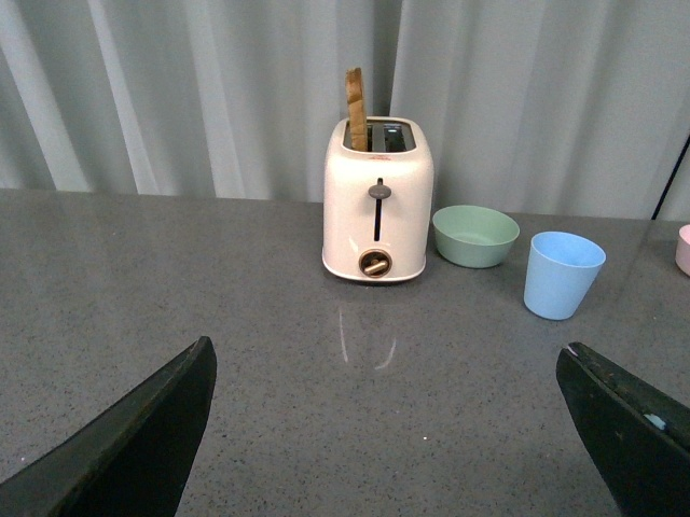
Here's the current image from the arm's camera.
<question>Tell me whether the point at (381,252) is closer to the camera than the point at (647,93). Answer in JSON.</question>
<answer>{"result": true}</answer>
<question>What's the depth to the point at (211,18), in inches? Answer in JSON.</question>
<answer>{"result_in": 23.6}</answer>
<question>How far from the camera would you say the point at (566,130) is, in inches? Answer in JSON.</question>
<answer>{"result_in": 26.8}</answer>
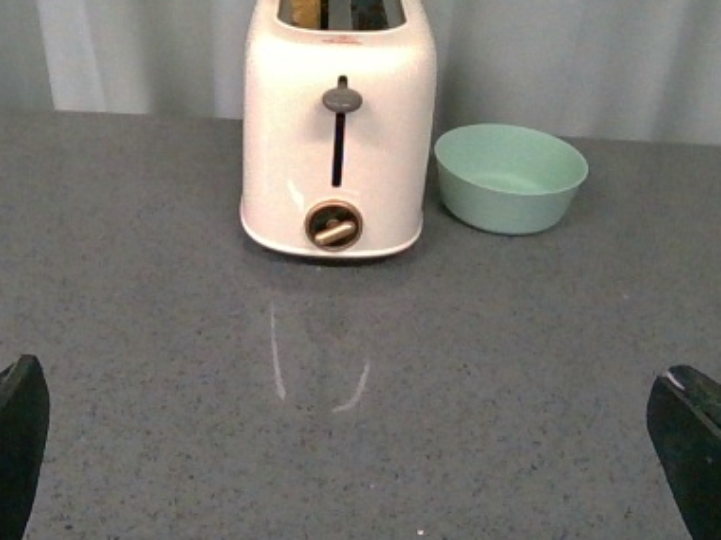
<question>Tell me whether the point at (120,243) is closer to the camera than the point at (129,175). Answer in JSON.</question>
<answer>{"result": true}</answer>
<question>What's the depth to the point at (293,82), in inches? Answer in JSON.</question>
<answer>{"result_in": 18.5}</answer>
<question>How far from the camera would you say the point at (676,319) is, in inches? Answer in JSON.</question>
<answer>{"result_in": 21.3}</answer>
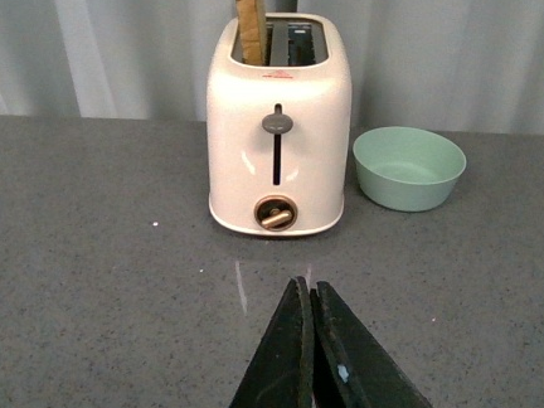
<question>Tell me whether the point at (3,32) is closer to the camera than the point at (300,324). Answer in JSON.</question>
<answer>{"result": false}</answer>
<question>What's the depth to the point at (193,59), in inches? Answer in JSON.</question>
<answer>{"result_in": 25.9}</answer>
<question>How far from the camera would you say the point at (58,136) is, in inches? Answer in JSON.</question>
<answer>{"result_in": 26.3}</answer>
